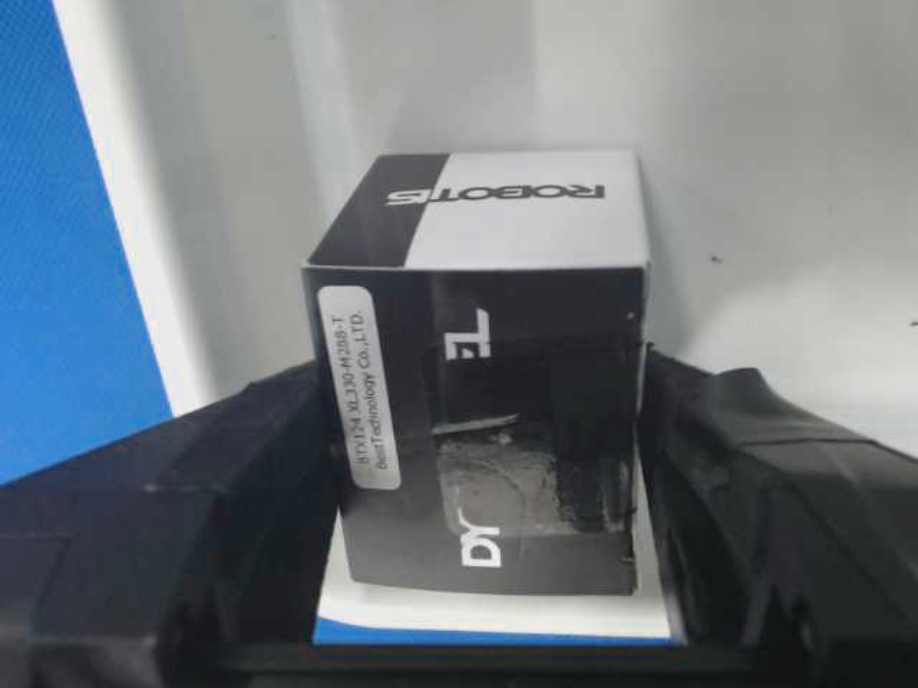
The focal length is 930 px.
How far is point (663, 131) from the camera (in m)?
0.162
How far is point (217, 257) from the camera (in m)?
0.155
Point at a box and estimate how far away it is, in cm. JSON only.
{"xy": [476, 280], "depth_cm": 12.9}
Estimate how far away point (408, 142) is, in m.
0.171
